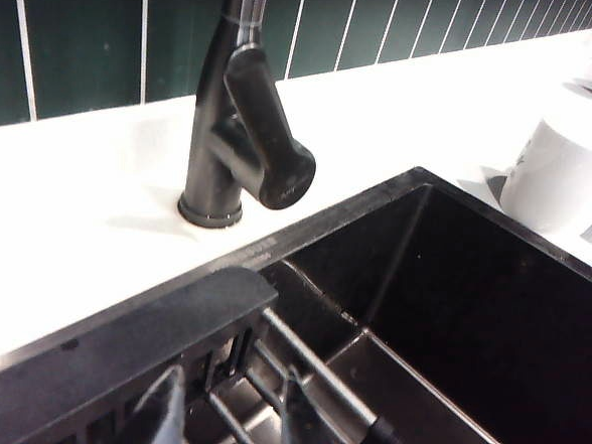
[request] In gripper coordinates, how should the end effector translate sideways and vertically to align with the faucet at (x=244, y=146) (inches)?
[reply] Move 0.5 in left and 0.8 in down.
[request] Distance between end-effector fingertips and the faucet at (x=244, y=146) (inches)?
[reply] Around 7.3 in, I'd say.
